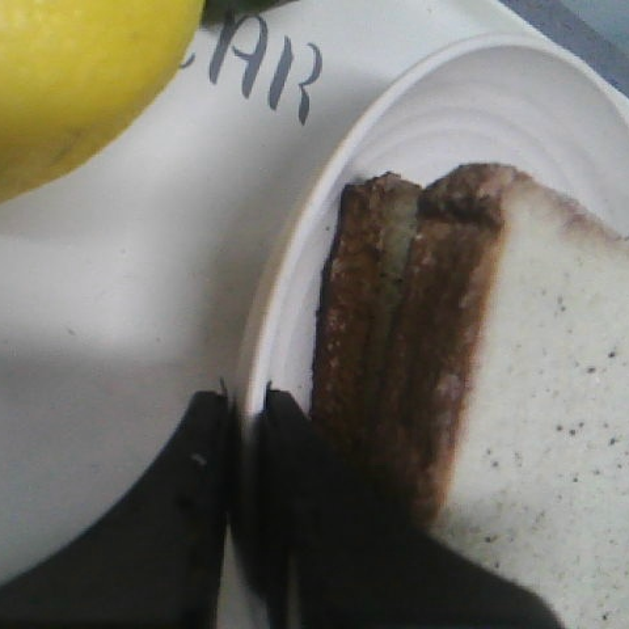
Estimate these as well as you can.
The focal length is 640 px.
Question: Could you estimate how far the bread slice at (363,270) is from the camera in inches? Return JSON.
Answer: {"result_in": 5.3}

